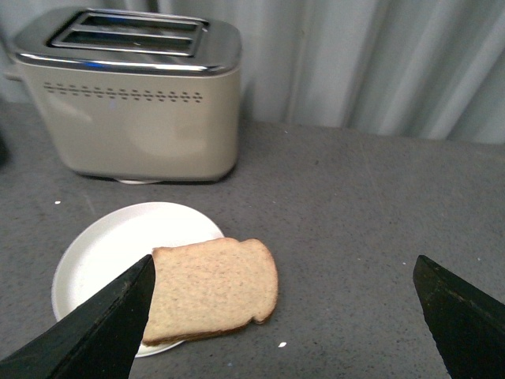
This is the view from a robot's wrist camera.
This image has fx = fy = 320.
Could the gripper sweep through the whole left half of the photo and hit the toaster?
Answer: yes
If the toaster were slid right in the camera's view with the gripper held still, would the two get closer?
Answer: yes
